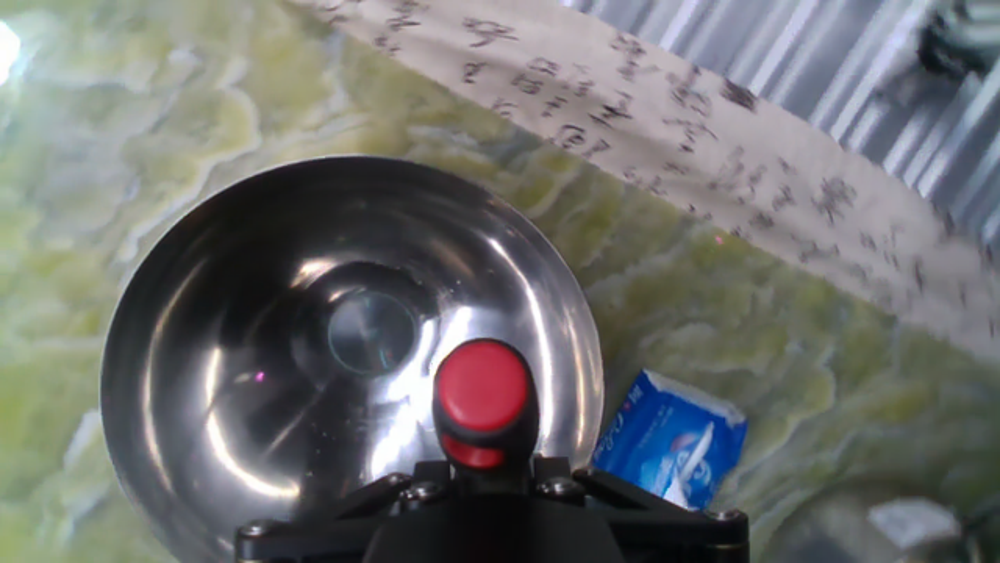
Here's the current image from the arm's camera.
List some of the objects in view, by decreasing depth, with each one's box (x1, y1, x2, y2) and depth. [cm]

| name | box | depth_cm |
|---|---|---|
| corrugated metal sheet | [562, 0, 1000, 253] | 55.4 |
| blue plastic packet | [592, 371, 747, 510] | 54.7 |
| white paper with handwriting | [297, 0, 1000, 360] | 49.8 |
| stainless steel bowl | [102, 158, 603, 563] | 45.4 |

